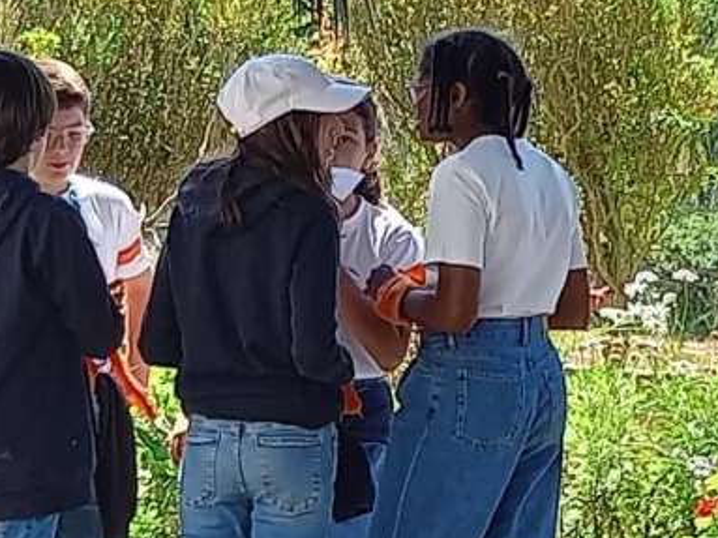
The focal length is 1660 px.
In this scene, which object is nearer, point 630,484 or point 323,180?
point 323,180

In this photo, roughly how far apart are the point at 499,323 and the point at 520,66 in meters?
0.45

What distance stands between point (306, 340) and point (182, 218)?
306 millimetres

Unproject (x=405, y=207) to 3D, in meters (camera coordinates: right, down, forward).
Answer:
(0.20, -0.26, 6.94)

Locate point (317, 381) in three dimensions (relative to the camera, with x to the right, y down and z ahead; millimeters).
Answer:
(-63, 174, 2600)

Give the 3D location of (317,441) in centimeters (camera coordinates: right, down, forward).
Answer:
(-6, 27, 266)

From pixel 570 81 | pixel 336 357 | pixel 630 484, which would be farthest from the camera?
pixel 570 81

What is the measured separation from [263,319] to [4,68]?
0.56 meters

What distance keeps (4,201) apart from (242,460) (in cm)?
54

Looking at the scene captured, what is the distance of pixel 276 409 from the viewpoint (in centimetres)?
262

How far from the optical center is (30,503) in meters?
2.59

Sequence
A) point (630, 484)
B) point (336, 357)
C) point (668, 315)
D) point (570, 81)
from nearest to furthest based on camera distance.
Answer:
point (336, 357) < point (630, 484) < point (668, 315) < point (570, 81)

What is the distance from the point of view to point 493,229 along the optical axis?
8.98 feet

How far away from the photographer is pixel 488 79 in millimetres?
2803

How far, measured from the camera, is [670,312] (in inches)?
217

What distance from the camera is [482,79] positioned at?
2802 millimetres

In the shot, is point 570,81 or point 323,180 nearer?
point 323,180

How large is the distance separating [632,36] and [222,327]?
533 centimetres

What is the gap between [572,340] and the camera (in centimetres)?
533

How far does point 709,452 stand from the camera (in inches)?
157

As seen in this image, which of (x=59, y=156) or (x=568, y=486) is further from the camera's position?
(x=568, y=486)

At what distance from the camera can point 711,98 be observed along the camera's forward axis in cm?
777

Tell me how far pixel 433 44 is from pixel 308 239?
0.49m
